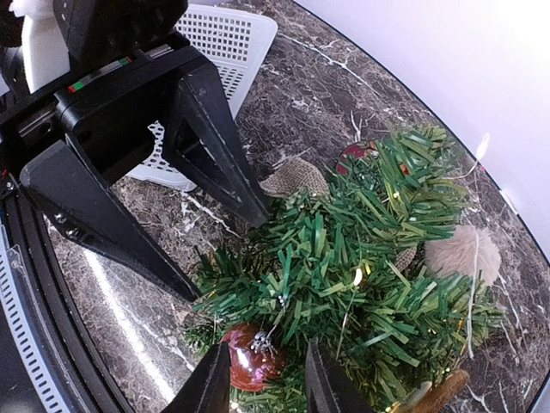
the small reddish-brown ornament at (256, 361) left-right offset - left 0.006 meters
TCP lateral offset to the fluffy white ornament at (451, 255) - right 0.110 meters
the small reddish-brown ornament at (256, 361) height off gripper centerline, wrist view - down 0.055 meters
